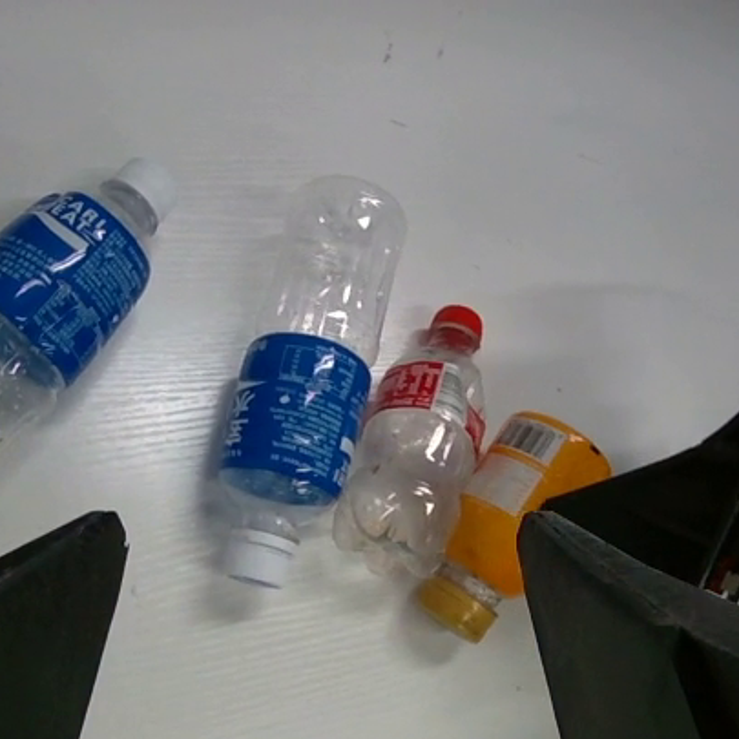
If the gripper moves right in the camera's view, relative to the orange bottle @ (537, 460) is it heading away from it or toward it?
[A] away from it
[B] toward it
B
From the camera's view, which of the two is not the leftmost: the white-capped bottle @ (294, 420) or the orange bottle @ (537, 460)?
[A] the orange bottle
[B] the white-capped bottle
A
